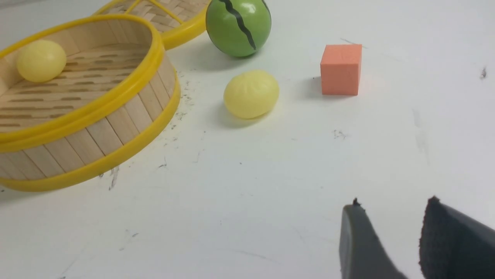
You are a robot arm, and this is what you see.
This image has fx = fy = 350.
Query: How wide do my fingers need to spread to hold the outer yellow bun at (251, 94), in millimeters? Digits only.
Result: 52
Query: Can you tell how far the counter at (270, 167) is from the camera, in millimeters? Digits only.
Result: 285
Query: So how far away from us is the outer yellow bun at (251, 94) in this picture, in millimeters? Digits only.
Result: 309
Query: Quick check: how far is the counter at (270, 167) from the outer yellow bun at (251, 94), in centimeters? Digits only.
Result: 6.9
